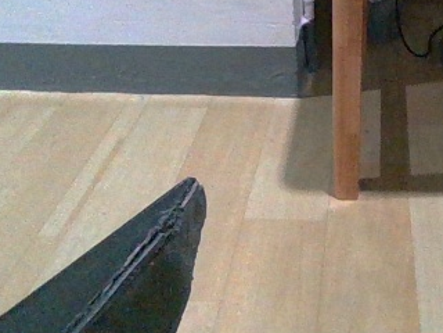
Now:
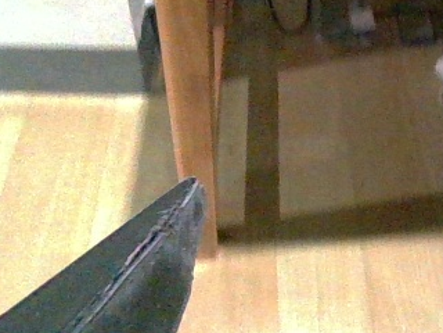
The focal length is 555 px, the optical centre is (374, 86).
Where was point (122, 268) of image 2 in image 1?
on the gripper
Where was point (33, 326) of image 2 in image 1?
on the gripper
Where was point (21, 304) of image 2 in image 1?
on the gripper
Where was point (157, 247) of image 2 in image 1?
on the gripper
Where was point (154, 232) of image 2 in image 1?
on the gripper
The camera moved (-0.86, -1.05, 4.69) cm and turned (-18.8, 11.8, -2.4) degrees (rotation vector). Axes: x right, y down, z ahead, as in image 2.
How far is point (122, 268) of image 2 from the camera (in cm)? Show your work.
Match in image 1: it moves with the camera, so can't triangulate
Depth by eye: about 7.5 cm
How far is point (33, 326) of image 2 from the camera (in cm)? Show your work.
Match in image 1: it moves with the camera, so can't triangulate
Depth by eye: about 6.5 cm
